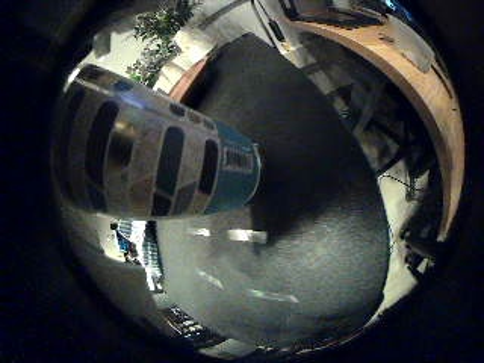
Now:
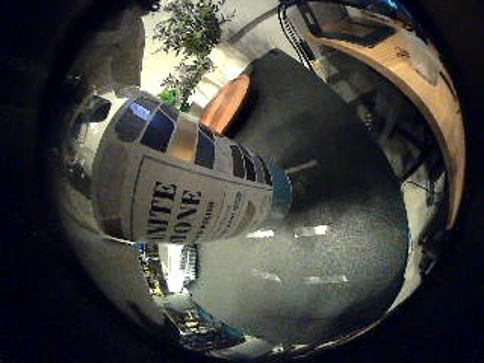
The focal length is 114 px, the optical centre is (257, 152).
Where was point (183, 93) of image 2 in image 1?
[148, 78]
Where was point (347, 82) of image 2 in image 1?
[324, 73]
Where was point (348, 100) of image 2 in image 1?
[325, 92]
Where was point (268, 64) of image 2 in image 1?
[238, 47]
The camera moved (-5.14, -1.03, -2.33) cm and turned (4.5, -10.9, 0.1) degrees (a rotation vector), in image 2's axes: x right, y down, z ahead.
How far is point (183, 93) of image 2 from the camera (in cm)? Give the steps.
In image 1: (148, 78)
Lens distortion: too large to triangulate
Estimated depth ≈ 37.1 cm
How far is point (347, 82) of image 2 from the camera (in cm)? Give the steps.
In image 1: (324, 73)
Lens distortion: too large to triangulate
Estimated depth ≈ 56.0 cm
